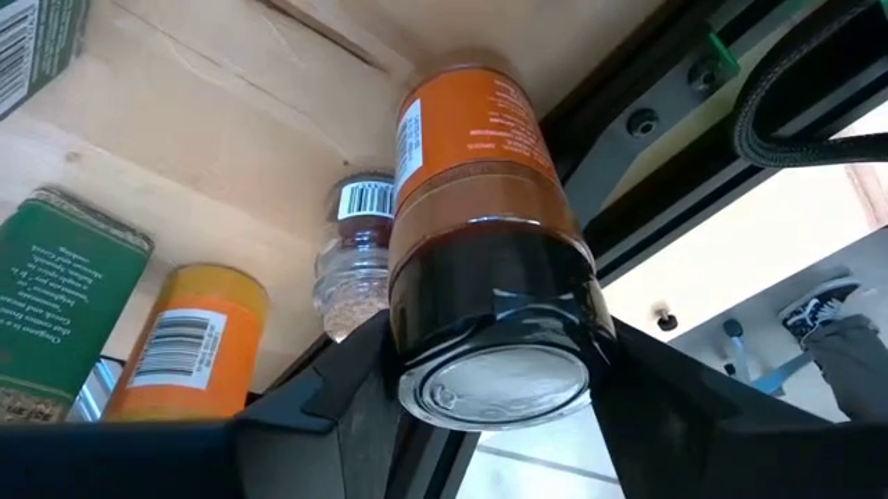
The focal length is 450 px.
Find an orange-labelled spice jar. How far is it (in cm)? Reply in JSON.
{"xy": [186, 374], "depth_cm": 16.4}
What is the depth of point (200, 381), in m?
0.166
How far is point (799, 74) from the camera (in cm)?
15.1
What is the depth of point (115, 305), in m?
0.160
